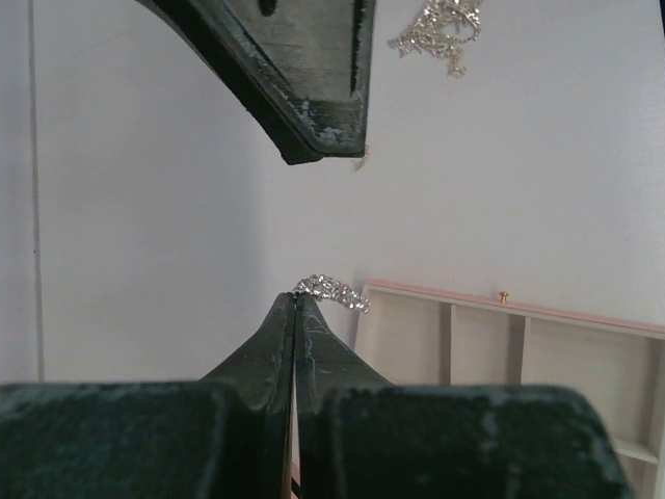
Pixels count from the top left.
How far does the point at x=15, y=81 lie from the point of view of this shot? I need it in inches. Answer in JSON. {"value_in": 24}
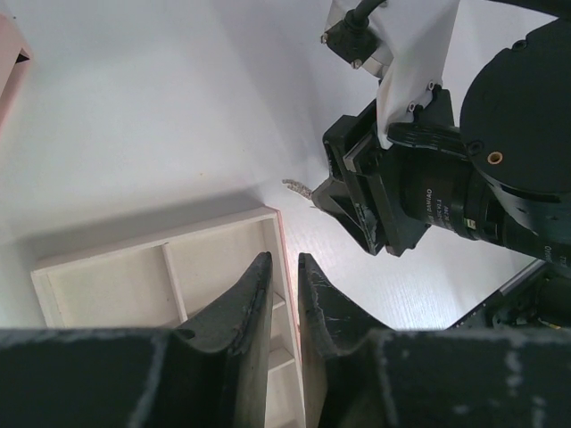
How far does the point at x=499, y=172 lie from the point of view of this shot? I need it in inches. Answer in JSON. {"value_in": 4}
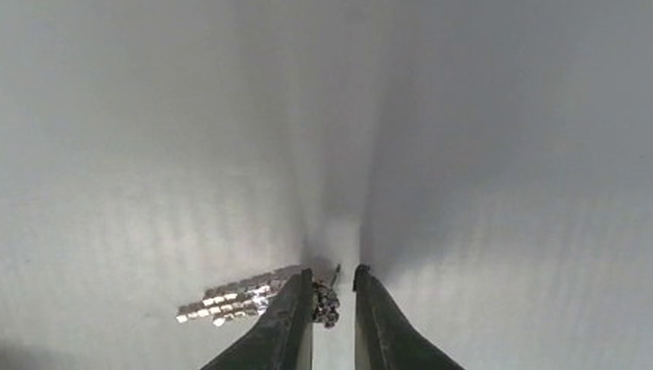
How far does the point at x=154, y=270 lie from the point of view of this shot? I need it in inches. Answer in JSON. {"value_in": 6}
